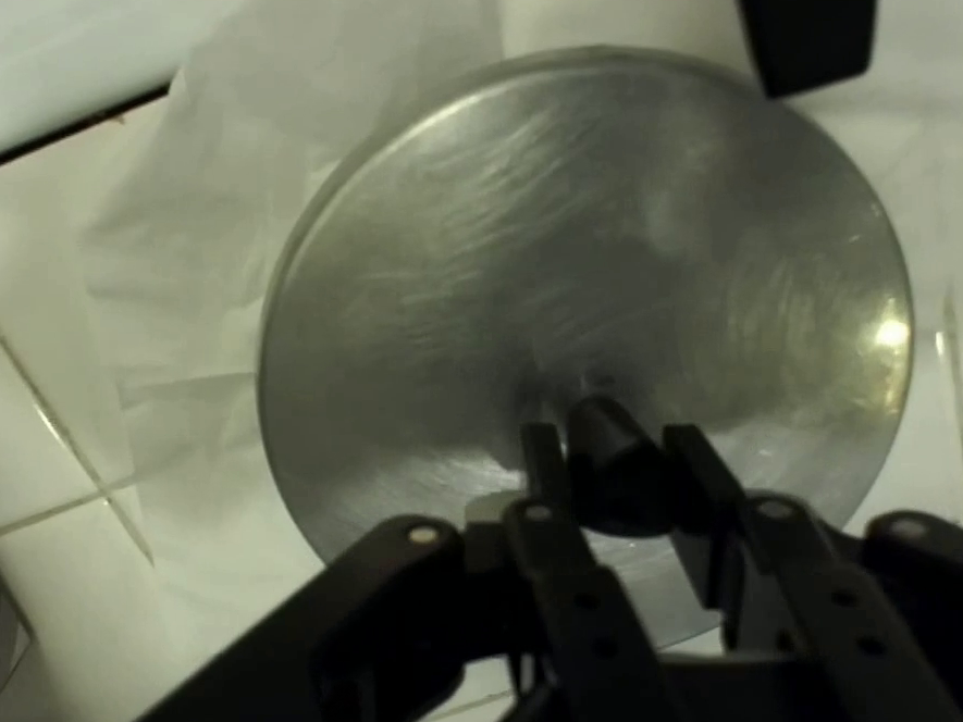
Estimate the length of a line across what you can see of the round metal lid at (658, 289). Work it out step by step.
Real span ~ 14.0 cm
Opposite edges: (265, 316), (905, 273)
Span in the image = sqrt((905 - 265)**2 + (316 - 273)**2) = 641 px
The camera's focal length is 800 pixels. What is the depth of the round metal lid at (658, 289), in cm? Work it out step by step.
Depth = focal length * real span / span in the image = 800 * 14.0 / 641 = 17.5 cm
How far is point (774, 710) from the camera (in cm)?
8.8
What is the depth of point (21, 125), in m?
0.183
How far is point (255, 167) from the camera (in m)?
0.178
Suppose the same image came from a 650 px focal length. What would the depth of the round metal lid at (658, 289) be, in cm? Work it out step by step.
Depth = focal length * real span / span in the image = 650 * 14.0 / 641 = 14.2 cm
